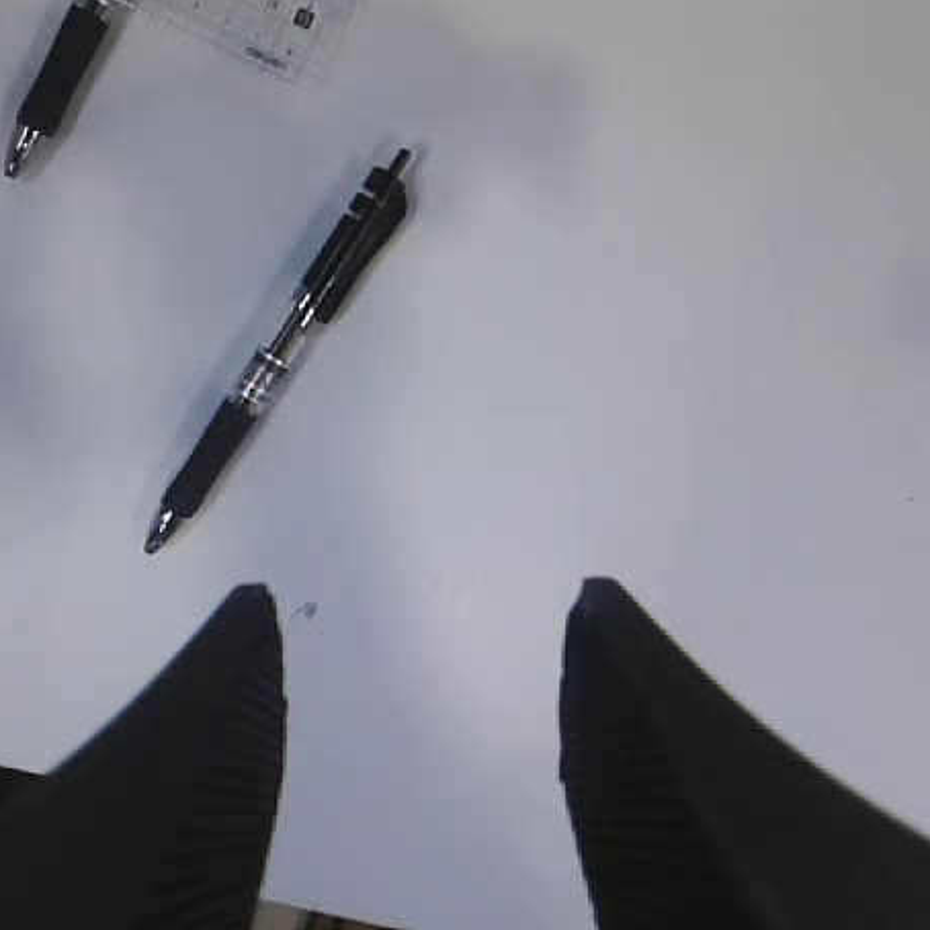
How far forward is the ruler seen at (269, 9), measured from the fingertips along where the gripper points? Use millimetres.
221 millimetres
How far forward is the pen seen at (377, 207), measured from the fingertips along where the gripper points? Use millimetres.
200 millimetres
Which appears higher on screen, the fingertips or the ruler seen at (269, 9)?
The ruler seen at (269, 9)
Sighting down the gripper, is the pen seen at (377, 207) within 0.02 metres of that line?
Yes
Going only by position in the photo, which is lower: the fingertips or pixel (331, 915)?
Pixel (331, 915)
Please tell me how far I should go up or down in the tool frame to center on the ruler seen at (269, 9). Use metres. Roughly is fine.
Up: 0.05 metres
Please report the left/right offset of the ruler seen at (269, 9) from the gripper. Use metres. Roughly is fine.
Left: 0.04 metres
